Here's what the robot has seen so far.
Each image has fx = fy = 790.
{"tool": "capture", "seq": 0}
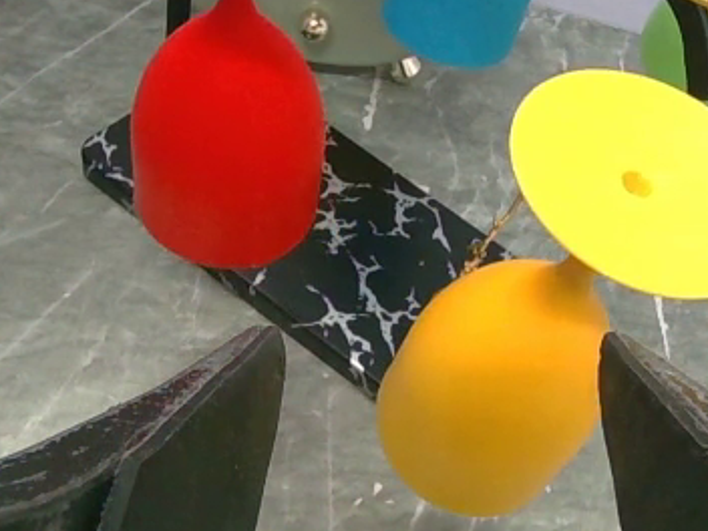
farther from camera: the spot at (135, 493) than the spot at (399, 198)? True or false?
false
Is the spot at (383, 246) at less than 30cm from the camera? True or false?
false
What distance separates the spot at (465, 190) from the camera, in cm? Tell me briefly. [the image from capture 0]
Looks like 57.2cm.
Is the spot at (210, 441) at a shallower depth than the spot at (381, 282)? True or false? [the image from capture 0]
true
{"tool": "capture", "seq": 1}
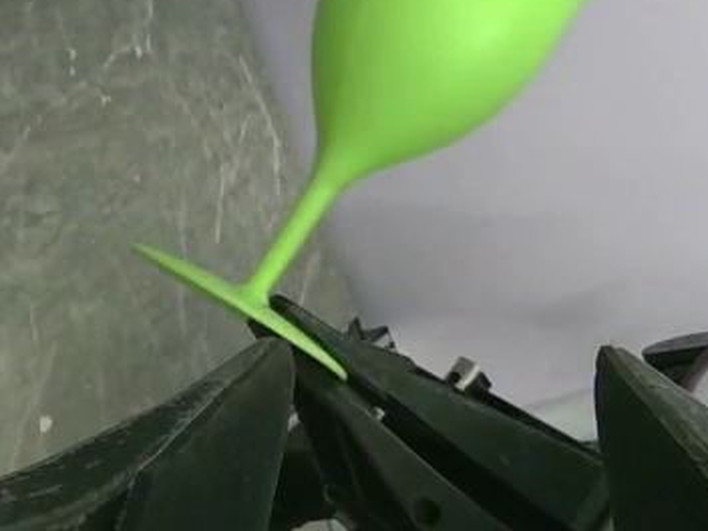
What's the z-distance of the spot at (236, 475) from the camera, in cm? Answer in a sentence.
The depth is 10.7cm.
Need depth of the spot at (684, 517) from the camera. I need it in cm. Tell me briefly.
Roughly 8.0cm from the viewpoint.
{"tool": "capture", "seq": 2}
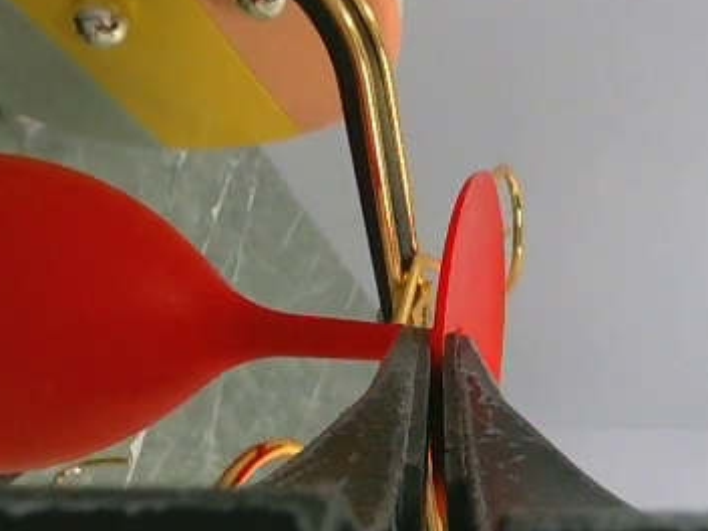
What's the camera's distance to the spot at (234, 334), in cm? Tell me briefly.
Looks like 17.7cm.
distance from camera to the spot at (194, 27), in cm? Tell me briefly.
About 34.0cm.
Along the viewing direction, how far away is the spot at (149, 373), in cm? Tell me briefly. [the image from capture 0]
About 44.4cm.
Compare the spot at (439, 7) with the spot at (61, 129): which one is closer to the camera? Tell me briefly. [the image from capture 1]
the spot at (439, 7)
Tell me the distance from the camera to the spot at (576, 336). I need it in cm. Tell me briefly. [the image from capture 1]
Depth: 87.2cm.
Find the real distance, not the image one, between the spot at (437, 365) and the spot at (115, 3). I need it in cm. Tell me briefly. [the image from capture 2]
26.4cm or so.
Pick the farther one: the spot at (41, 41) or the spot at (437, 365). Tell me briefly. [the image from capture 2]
Probably the spot at (41, 41).
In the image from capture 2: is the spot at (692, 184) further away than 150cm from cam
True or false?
false
